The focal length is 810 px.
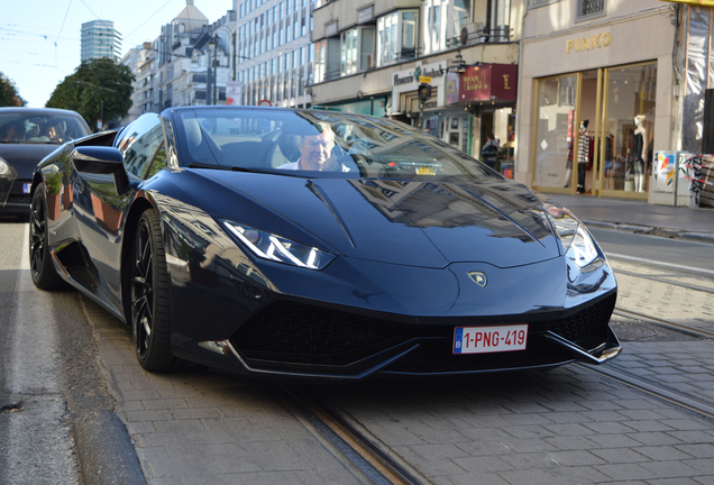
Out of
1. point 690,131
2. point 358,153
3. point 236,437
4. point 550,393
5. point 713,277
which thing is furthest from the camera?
point 690,131

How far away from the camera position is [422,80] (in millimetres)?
24859

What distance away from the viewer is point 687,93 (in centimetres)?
1867

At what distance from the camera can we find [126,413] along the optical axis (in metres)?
3.14

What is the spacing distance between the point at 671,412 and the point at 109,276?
284cm

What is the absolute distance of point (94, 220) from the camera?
459 centimetres

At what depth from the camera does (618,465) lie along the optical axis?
2.69m

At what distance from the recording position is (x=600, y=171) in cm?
2192

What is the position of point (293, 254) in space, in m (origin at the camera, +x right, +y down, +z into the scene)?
(-0.24, 0.05, 3.10)

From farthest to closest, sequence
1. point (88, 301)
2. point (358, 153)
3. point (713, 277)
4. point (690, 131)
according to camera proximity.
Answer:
point (690, 131) → point (713, 277) → point (88, 301) → point (358, 153)

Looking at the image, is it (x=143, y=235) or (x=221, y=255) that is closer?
(x=221, y=255)

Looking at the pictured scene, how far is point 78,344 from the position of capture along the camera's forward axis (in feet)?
14.3

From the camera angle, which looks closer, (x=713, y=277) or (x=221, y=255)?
(x=221, y=255)

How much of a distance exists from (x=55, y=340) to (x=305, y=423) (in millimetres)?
2013

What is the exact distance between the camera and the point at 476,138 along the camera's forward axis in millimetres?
29812

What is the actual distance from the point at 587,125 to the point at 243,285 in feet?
68.4

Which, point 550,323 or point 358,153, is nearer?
point 550,323

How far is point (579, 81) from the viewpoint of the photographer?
2297 cm

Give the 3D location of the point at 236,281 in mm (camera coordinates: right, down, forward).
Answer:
(-459, 147, 3076)

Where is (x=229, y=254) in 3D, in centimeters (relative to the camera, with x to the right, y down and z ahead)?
(-49, 5, 313)

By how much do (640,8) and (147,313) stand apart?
63.5ft

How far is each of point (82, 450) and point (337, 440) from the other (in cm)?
88

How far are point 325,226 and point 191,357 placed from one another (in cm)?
76
